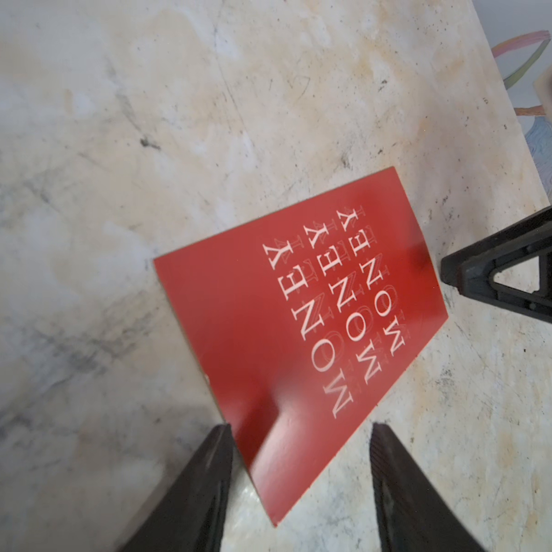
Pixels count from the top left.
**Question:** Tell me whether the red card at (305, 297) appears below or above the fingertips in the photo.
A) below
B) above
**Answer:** B

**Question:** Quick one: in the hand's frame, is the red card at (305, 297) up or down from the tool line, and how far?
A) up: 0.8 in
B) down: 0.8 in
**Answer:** A

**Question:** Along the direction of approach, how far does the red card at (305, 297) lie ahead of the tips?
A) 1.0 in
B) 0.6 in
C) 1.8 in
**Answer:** C

